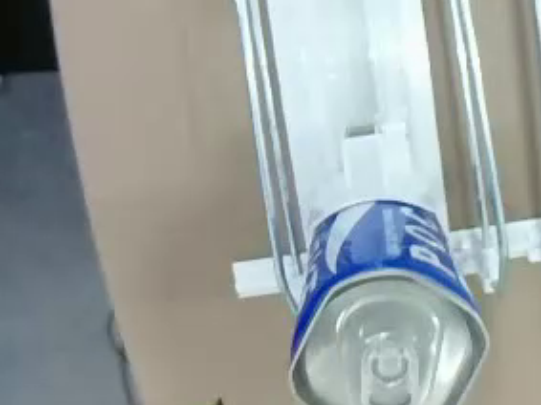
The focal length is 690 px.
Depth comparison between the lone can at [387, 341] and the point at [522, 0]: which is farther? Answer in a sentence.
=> The point at [522, 0] is further away.
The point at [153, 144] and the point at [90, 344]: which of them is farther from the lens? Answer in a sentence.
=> The point at [90, 344] is further.
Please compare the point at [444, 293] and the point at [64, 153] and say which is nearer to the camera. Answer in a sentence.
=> That would be the point at [444, 293].
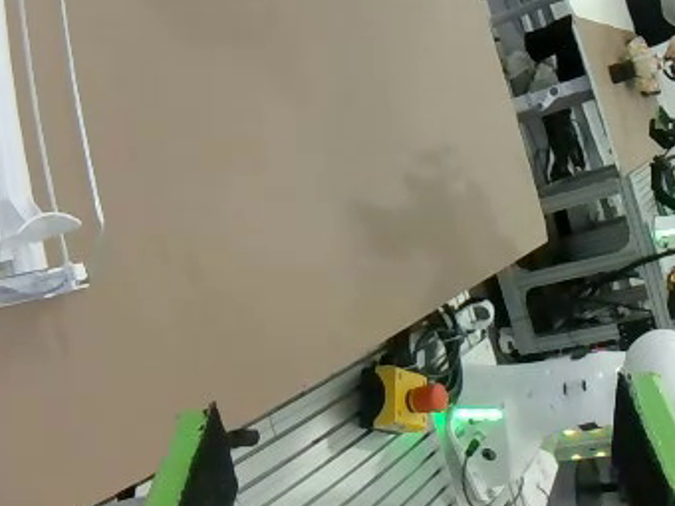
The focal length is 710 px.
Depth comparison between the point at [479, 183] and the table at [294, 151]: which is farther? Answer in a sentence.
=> The point at [479, 183] is further away.
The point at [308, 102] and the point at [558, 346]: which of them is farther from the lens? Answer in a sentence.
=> The point at [558, 346] is further.
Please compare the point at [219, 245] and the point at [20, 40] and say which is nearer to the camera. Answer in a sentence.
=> That would be the point at [20, 40].
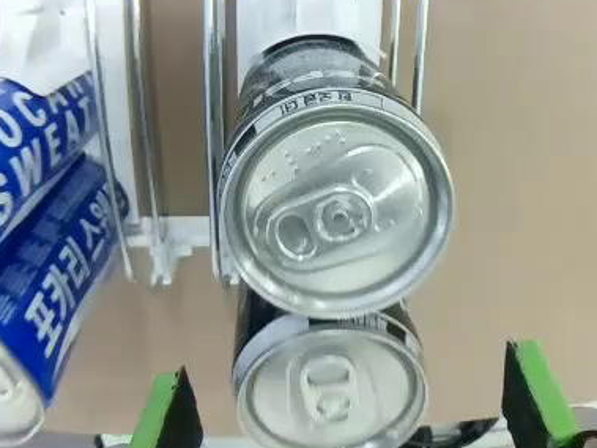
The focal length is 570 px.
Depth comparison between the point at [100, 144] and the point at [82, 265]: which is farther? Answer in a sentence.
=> The point at [100, 144] is further away.
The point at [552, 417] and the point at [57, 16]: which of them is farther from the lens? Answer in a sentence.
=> The point at [57, 16] is further.
